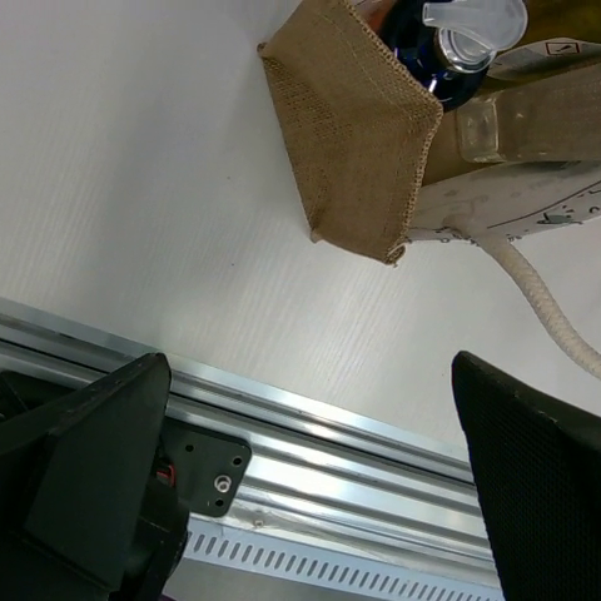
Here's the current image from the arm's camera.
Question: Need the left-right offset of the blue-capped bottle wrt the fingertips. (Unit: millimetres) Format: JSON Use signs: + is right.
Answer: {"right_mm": 55}

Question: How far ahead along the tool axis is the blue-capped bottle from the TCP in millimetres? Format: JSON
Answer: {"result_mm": 123}

